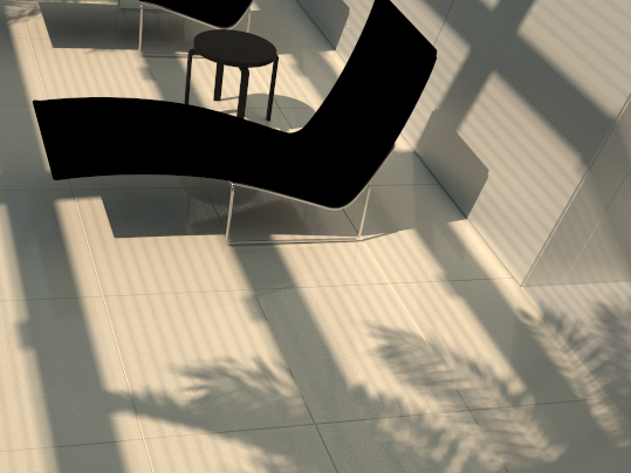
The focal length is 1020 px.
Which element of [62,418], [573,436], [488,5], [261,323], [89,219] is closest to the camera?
[62,418]

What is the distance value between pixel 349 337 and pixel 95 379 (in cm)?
139

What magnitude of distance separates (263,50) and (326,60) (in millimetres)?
1549

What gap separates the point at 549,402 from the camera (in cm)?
522

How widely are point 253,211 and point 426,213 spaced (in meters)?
1.14

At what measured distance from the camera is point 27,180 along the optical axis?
6315 millimetres

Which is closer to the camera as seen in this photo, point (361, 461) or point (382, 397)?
point (361, 461)

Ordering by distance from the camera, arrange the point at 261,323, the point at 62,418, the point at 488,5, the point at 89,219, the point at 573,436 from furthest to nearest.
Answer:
the point at 488,5 → the point at 89,219 → the point at 261,323 → the point at 573,436 → the point at 62,418

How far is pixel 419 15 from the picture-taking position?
7790 mm

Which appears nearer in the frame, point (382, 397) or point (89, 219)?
point (382, 397)

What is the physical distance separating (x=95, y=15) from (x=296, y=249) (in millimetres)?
3578

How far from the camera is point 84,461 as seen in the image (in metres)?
4.31

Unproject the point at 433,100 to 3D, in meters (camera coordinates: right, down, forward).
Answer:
(0.81, -0.90, 7.41)

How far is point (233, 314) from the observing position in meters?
5.45

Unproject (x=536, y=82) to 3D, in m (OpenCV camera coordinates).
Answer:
(1.30, -0.87, 6.41)

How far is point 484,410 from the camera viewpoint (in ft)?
16.6

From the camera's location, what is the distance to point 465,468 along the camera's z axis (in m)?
4.67

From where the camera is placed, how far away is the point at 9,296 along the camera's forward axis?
17.3 feet

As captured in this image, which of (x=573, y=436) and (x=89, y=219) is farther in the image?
(x=89, y=219)

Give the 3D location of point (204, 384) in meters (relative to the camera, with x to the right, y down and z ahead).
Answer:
(-0.54, 0.70, 4.90)

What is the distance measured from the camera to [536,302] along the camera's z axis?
6040mm

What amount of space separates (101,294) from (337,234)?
1.59 meters

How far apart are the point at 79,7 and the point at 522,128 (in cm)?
412
